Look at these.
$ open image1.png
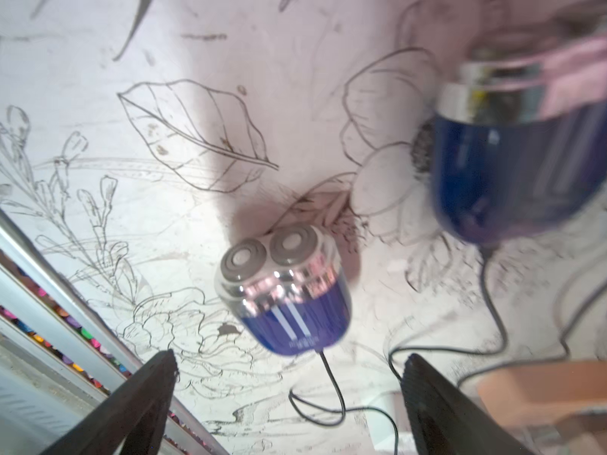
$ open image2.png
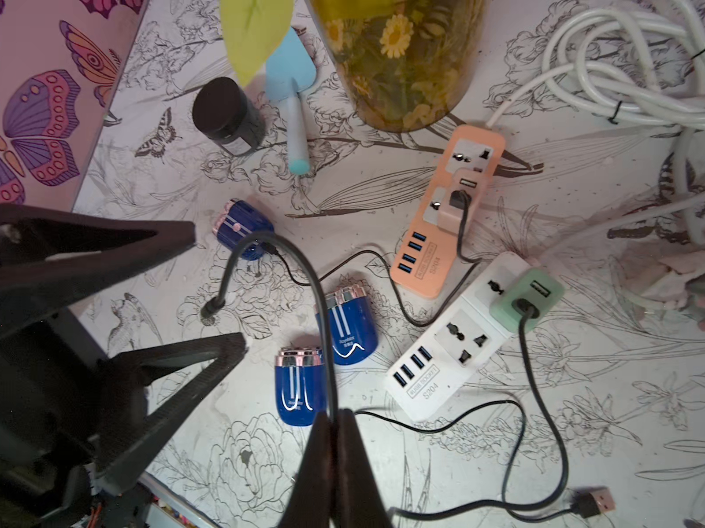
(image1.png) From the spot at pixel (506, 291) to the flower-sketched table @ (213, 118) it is 20.4 cm.
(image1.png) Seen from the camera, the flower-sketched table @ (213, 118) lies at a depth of 9.5 cm.
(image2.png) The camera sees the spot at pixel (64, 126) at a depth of 49.9 cm.
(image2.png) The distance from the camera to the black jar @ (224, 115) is 33.5 cm.
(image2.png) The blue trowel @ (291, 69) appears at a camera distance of 38.1 cm.
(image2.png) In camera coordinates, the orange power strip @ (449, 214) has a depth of 23.8 cm.
